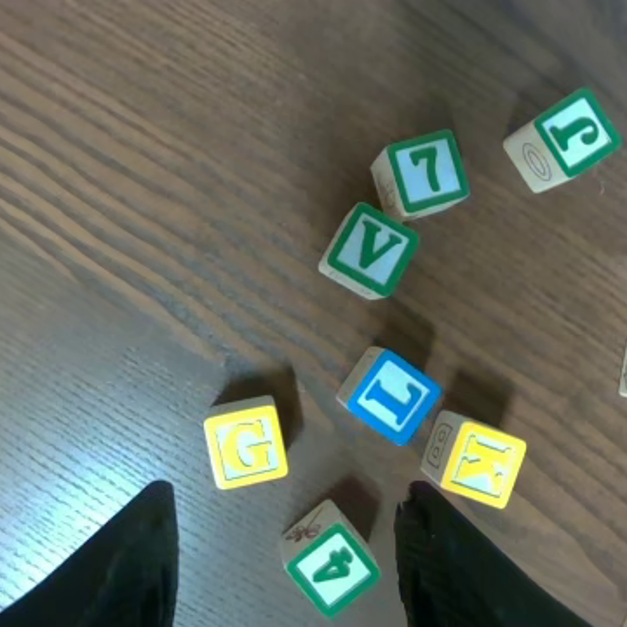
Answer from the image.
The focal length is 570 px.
Operator: How big is the gap between the gripper tips and the yellow cube seen at (241, 424), in mm?
Robot: My estimate: 136 mm.
Operator: Do you need to move left to be aligned with the yellow block seen at (490, 451)? Return a boolean.
Robot: False
Operator: How far is it, along the gripper's heading, from the fingertips to the yellow block seen at (490, 451), in mm?
Robot: I'd say 116 mm.
